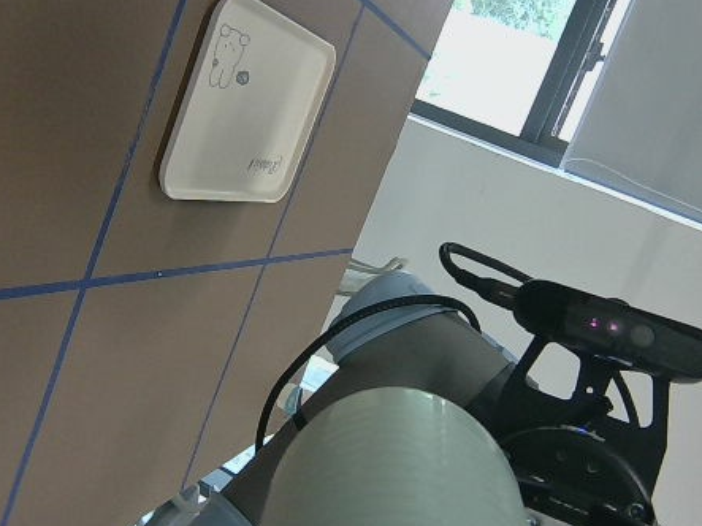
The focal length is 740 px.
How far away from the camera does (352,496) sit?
0.179 m

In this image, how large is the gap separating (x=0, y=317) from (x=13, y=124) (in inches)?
6.97

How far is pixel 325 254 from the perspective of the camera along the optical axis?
1.313 meters

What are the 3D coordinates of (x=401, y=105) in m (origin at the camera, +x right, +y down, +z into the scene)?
(0.093, -0.288, 1.339)

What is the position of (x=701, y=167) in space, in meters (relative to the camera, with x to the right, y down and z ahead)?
(1.157, -0.318, 2.442)

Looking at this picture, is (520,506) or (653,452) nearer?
(520,506)

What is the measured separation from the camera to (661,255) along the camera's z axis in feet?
7.763

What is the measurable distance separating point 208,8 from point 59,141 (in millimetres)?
207

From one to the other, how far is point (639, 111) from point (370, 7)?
5.751 feet

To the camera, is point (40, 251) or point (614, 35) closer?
point (40, 251)

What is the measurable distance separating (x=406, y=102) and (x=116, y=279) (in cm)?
75.9

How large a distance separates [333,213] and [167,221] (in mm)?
486

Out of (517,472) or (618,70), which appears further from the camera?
(618,70)

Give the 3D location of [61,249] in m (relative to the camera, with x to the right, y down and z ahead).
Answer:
(-0.262, -0.012, 0.661)

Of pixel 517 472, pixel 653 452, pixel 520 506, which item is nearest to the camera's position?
pixel 520 506

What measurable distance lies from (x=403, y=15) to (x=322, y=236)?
386 mm

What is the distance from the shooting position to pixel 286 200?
3.470ft

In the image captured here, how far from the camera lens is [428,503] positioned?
0.580 feet

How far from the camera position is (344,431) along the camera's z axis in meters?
0.208

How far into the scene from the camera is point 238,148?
34.14 inches

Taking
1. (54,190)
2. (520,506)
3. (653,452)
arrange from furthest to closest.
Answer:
1. (54,190)
2. (653,452)
3. (520,506)

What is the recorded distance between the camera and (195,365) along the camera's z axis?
1026mm

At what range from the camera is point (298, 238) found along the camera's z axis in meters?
1.163
